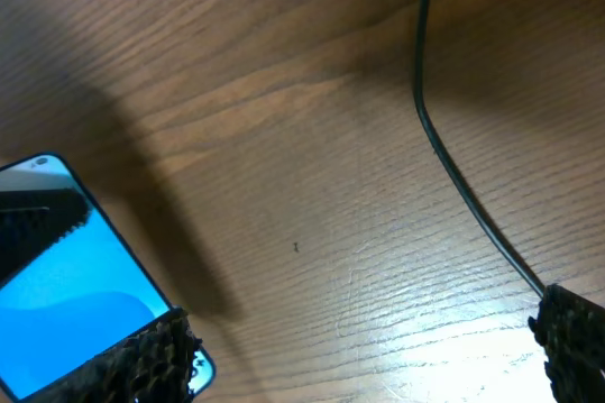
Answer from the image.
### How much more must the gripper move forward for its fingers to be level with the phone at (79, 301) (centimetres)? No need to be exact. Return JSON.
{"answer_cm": 8}

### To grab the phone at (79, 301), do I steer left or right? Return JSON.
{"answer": "left"}

